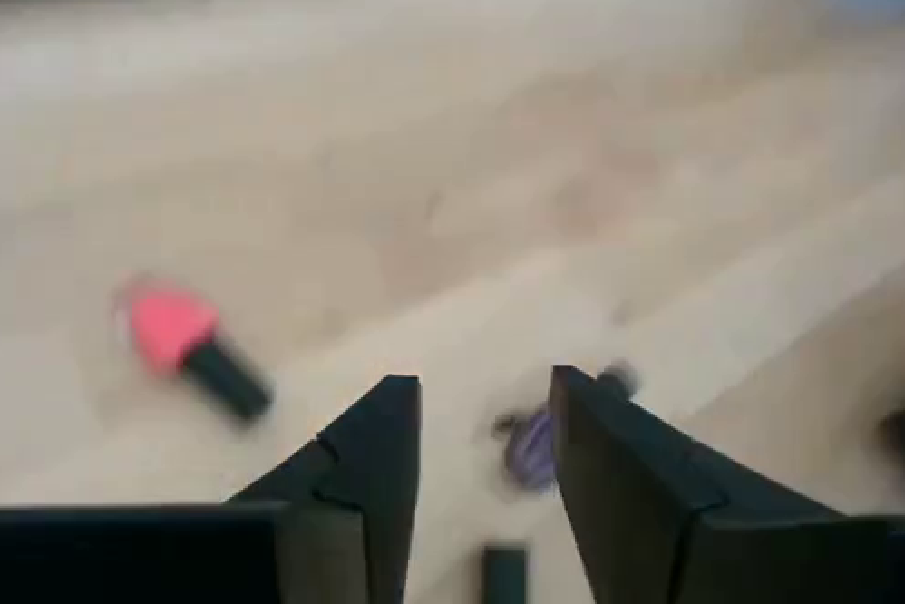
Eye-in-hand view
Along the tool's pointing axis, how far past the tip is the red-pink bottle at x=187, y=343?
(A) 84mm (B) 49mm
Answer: A
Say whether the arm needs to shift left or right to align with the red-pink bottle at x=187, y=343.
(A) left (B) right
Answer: A
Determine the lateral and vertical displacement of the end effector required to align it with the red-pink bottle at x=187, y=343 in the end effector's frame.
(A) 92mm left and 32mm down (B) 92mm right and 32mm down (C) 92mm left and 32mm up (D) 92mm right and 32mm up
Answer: A
